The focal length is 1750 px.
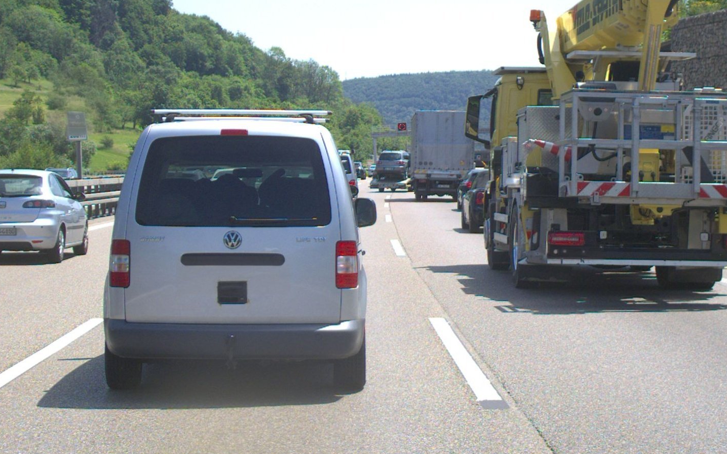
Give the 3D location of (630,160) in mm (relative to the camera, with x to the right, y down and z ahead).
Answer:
(3171, -786, 20800)

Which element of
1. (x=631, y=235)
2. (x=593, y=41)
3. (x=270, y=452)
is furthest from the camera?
(x=593, y=41)

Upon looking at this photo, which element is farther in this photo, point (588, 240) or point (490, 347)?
point (588, 240)

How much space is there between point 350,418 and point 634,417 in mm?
1737

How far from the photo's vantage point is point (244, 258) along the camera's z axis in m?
10.8

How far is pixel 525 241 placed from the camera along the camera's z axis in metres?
22.0

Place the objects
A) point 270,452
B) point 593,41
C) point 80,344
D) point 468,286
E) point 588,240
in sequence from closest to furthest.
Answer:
point 270,452 < point 80,344 < point 588,240 < point 468,286 < point 593,41

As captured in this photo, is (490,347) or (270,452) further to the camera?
(490,347)

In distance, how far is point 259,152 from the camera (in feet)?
42.4

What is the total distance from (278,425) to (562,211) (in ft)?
34.2

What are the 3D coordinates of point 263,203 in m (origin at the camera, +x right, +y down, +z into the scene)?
(-0.64, -0.15, 11.21)

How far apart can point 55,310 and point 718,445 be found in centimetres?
978

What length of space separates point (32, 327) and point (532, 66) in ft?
35.8

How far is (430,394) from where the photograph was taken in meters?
11.7

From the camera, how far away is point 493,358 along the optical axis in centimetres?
1383

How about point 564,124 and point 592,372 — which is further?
point 564,124

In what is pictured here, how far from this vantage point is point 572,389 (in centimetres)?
1196

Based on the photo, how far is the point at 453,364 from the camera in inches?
537

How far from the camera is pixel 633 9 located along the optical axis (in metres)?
19.7

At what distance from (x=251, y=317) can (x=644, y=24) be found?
9530 mm

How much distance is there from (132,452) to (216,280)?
5.84 ft

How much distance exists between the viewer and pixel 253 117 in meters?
11.8

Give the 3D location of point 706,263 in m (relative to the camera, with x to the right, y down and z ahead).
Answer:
(3.65, 0.39, 18.67)
